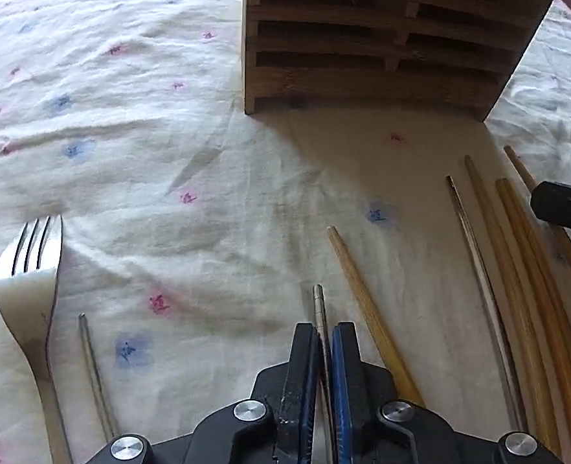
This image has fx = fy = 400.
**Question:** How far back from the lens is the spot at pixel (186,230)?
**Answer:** Roughly 14.7 centimetres.

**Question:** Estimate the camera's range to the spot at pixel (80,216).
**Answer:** About 14.6 centimetres from the camera.

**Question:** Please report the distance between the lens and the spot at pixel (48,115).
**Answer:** The spot at pixel (48,115) sits about 17.4 centimetres away.

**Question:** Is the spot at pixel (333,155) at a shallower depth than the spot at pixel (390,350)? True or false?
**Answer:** False.

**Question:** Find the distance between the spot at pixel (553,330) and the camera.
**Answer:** Approximately 13.5 centimetres.

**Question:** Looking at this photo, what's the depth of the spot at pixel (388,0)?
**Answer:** About 14.2 centimetres from the camera.

